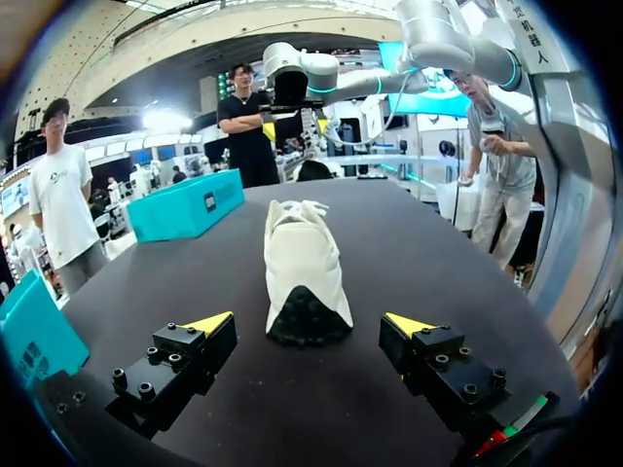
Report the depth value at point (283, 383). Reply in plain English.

The camera sees point (283, 383) at a depth of 15.1 centimetres.

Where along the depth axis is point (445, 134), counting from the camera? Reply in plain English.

The distance between the camera and point (445, 134) comes out to 281.2 centimetres.

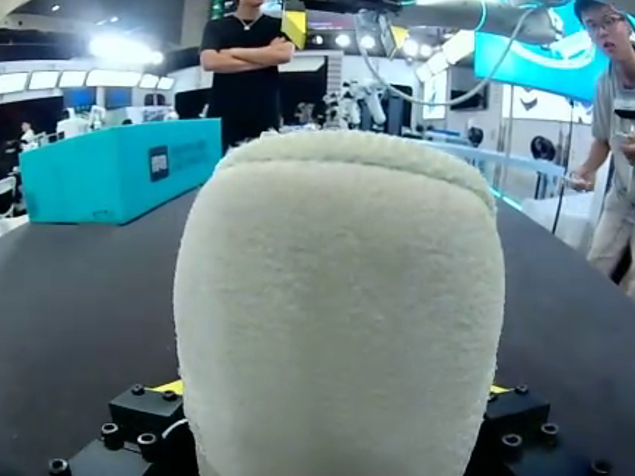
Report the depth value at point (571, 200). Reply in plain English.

The camera sees point (571, 200) at a depth of 146.4 centimetres.

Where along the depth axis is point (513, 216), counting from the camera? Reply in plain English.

The distance between the camera and point (513, 216) comes out to 46.5 centimetres.

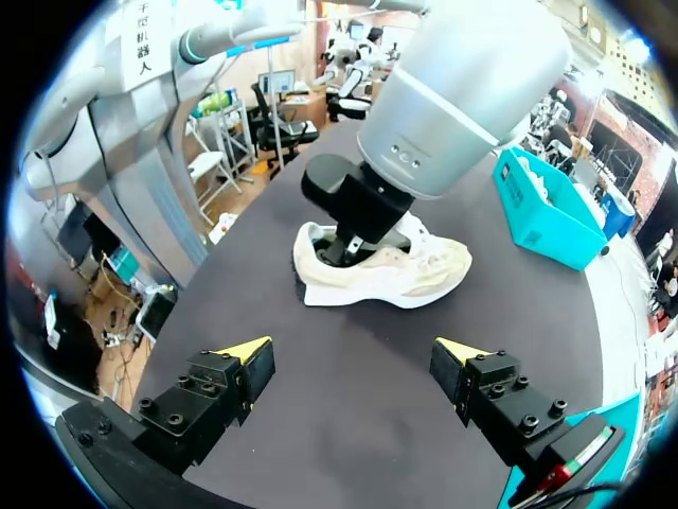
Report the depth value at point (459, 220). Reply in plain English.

The camera sees point (459, 220) at a depth of 48.2 centimetres.

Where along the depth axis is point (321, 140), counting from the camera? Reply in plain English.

The distance between the camera and point (321, 140) comes out to 71.4 centimetres.

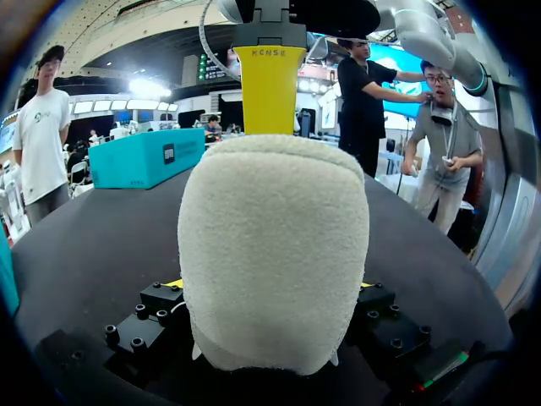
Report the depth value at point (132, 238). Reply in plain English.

The camera sees point (132, 238) at a depth of 18.8 centimetres.

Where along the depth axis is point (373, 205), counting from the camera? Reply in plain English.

The distance between the camera and point (373, 205) comes out to 32.9 centimetres.

